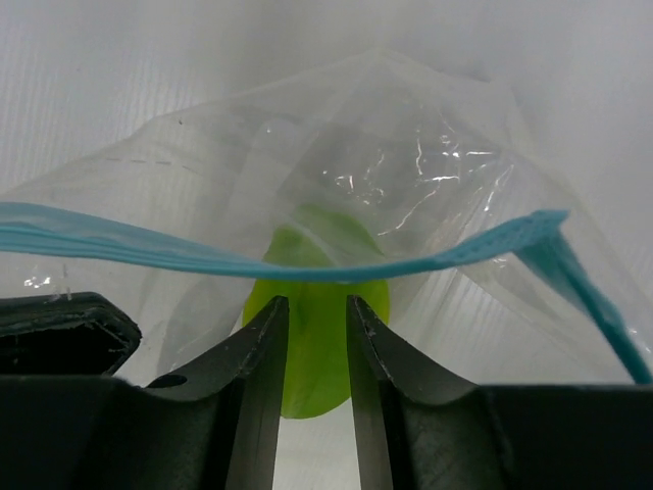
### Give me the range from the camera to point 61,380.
Around 3.4 cm.

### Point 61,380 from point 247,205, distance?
Around 16.4 cm.

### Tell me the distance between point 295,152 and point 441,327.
Around 11.0 cm.

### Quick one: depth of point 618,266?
Around 18.1 cm.

